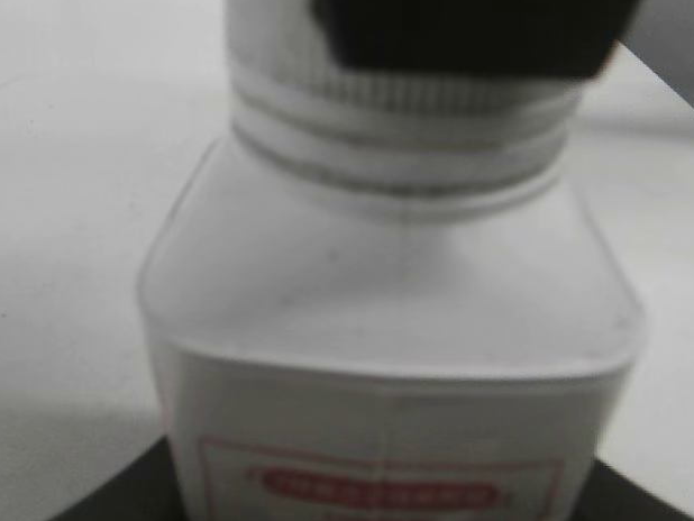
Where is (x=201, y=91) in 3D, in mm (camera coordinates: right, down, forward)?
(-92, -107, 347)

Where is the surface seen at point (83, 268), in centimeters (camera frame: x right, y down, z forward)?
(-10.0, 0.3, 21.1)

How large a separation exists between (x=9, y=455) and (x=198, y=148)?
0.178 metres

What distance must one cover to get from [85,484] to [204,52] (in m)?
0.336

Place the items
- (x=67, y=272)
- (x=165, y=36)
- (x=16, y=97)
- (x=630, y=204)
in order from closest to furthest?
(x=67, y=272) < (x=630, y=204) < (x=16, y=97) < (x=165, y=36)

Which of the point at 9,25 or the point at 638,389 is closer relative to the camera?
the point at 638,389

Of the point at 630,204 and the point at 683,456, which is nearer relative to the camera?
the point at 683,456

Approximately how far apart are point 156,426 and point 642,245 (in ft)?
0.677

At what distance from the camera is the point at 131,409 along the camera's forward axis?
0.537 feet

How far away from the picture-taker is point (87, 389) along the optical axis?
16.8 cm

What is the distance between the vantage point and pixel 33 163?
0.269 m

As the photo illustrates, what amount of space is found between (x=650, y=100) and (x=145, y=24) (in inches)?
15.16

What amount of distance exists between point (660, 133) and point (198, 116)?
27.4 centimetres

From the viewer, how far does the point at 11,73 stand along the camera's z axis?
0.355m

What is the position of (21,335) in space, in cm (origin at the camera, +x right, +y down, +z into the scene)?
(-10.7, 2.4, 18.4)

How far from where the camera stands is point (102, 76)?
357 mm

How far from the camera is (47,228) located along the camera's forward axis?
0.229 metres

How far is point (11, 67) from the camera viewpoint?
362mm

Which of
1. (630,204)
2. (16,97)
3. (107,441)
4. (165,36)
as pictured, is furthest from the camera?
(165,36)

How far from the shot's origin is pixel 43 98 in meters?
0.328

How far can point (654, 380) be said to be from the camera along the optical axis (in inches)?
7.17

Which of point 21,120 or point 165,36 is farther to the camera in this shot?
point 165,36

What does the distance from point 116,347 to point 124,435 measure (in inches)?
1.36
